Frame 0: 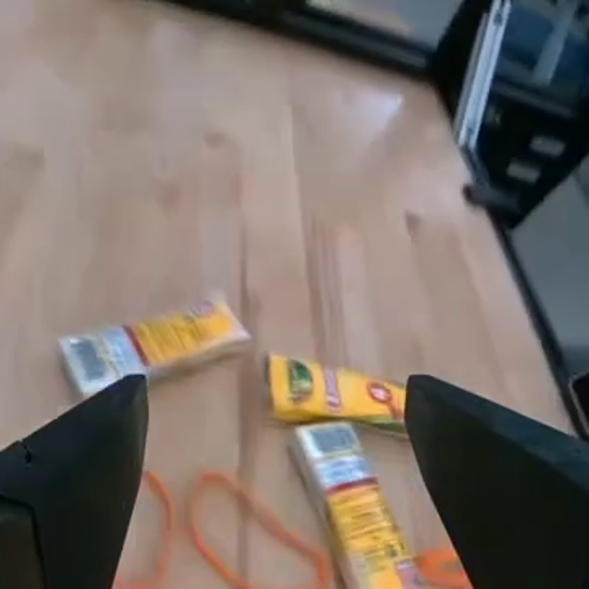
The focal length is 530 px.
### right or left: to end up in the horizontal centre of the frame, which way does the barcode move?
right

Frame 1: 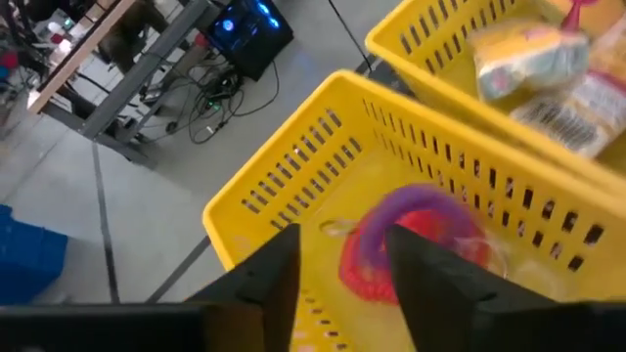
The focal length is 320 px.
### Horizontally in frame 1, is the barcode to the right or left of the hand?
right

